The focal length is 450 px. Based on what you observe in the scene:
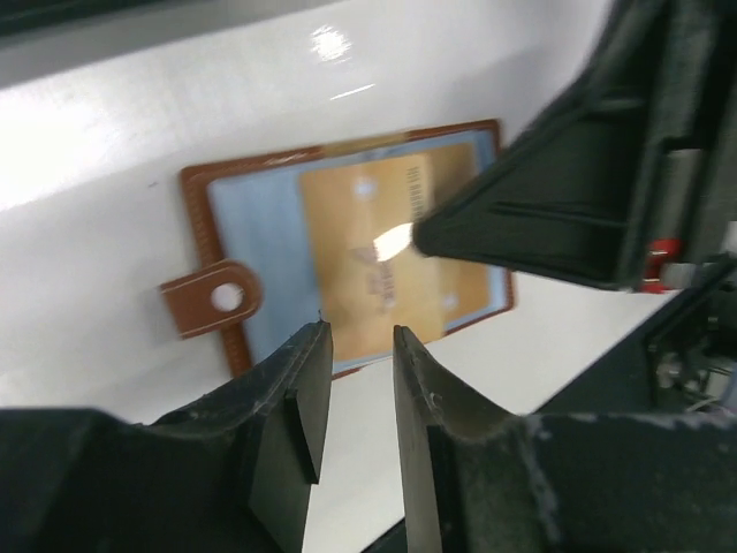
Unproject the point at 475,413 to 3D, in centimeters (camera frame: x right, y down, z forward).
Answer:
(1.7, 2.2, 7.6)

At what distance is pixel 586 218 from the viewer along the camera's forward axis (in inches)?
6.28

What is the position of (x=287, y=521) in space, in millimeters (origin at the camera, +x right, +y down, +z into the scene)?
(-16, 45, 84)

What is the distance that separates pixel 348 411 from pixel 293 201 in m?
0.105

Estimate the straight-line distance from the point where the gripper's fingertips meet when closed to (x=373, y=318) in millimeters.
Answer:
56

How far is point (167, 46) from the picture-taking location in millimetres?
155

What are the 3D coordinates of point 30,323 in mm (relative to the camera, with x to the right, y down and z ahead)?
(-115, 14, 149)

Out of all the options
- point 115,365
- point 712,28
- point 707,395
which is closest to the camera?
point 712,28

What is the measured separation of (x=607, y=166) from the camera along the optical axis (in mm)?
154

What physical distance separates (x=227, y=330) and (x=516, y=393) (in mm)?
185

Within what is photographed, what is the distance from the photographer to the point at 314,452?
116mm

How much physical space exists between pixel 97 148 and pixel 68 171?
0.012m

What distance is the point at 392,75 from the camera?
19.9 centimetres

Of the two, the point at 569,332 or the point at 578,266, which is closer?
the point at 578,266

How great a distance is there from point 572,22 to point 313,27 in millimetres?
156

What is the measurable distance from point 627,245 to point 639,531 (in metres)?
0.143

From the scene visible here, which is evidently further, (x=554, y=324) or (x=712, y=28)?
(x=554, y=324)

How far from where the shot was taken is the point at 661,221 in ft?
0.474

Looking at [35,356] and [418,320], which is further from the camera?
[418,320]

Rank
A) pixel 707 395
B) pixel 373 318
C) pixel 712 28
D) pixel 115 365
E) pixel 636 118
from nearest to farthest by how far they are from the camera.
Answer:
pixel 712 28, pixel 636 118, pixel 115 365, pixel 373 318, pixel 707 395

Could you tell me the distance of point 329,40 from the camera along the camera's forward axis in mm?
182

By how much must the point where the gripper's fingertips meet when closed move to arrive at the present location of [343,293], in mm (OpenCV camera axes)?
(-8, -11, 47)

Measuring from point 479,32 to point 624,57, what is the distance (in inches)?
3.95

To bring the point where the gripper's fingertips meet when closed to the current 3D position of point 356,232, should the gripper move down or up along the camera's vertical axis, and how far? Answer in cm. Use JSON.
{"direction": "up", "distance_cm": 3.7}

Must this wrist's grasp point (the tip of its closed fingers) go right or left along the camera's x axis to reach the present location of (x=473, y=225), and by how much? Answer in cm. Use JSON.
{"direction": "right", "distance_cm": 4.5}

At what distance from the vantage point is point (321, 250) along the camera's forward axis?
0.189 m

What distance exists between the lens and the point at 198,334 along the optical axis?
0.159m
